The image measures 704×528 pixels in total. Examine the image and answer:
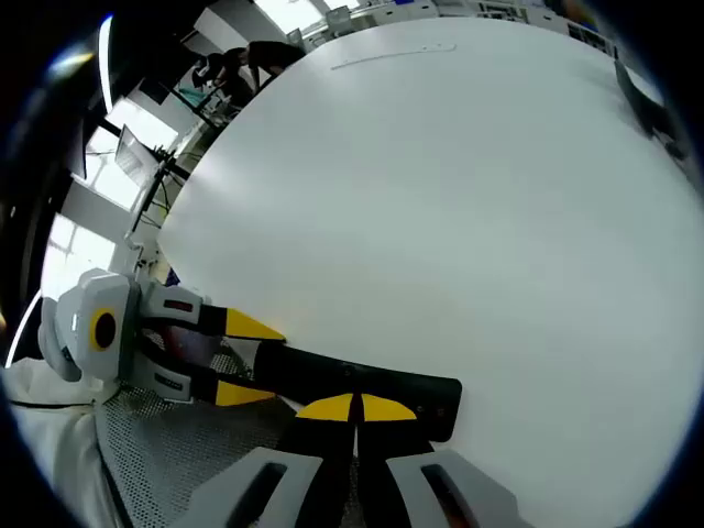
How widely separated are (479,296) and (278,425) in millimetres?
175

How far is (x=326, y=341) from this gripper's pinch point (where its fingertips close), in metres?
0.049

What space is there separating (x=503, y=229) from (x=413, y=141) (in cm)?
12.2

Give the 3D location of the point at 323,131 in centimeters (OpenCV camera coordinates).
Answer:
(-3.9, -20.3, 25.8)

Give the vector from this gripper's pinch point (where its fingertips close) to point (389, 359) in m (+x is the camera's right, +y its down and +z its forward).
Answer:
(0.012, -0.008, 0.011)

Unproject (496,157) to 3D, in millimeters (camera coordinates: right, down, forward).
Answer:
(117, -103, 142)

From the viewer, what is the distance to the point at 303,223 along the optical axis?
8.35 inches

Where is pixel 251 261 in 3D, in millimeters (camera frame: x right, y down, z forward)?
(-110, -24, 233)

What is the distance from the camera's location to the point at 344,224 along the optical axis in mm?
188

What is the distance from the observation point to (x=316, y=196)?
216mm

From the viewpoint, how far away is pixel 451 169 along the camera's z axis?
0.519ft

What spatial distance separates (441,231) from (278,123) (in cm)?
39.0

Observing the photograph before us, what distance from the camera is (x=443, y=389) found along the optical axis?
0.109 metres

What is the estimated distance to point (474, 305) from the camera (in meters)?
0.125

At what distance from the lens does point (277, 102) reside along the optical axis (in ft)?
1.382

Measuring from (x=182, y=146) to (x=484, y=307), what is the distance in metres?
2.497

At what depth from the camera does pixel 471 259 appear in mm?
134

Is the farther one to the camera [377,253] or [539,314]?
[377,253]

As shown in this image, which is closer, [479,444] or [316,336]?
[479,444]

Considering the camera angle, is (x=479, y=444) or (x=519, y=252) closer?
(x=479, y=444)

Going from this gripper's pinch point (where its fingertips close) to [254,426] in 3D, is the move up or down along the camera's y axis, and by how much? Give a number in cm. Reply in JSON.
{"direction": "down", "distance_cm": 6.4}

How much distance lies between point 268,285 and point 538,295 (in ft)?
0.708

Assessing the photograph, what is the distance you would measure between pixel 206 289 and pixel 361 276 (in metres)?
0.226

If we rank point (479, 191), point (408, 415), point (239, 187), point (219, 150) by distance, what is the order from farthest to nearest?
1. point (219, 150)
2. point (239, 187)
3. point (479, 191)
4. point (408, 415)

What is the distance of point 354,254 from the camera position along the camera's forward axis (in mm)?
174

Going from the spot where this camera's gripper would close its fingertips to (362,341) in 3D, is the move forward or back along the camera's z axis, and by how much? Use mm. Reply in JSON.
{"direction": "forward", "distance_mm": 23}

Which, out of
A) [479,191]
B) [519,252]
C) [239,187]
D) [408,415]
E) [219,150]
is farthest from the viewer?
[219,150]
